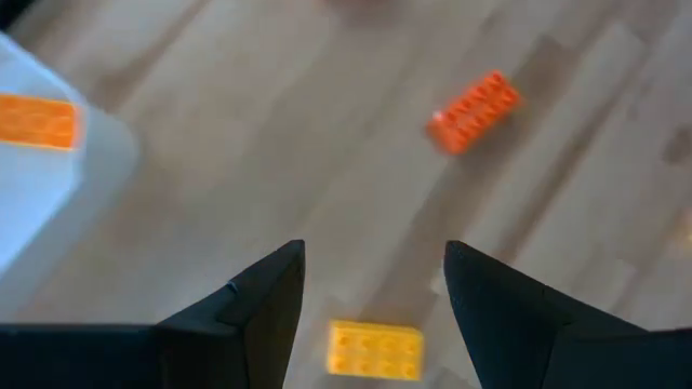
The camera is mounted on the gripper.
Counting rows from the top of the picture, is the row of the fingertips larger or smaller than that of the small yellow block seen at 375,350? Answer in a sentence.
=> The row number is smaller for the fingertips.
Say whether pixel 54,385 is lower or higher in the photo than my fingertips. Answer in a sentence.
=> In the photo, pixel 54,385 appears lower than the fingertips.
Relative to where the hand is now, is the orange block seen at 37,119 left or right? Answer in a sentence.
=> Relative to the end effector, the orange block seen at 37,119 falls on the left.
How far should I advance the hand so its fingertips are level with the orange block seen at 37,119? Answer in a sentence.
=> In the gripper's forward direction, the gap from the tips to the orange block seen at 37,119 measures 13.3 centimeters.
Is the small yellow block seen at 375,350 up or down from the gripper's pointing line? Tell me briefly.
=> Move down.
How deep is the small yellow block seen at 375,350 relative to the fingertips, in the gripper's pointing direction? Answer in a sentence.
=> In the pointing direction, the distance still to close between the jaws and the small yellow block seen at 375,350 is 9.3 centimeters.
